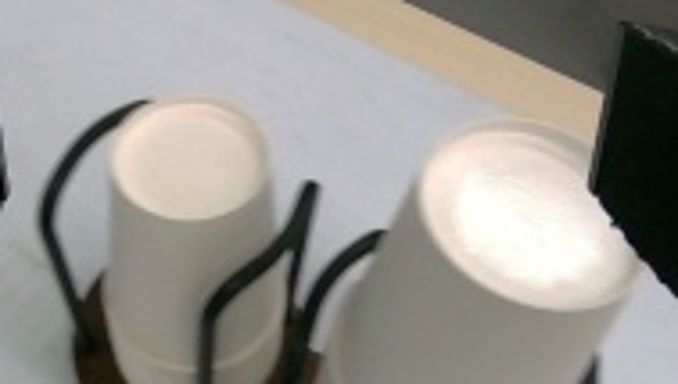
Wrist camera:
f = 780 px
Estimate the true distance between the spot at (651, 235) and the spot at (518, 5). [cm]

156

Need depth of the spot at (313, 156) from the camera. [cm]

45

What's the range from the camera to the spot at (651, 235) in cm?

10

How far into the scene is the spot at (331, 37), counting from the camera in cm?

51

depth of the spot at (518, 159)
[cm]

20

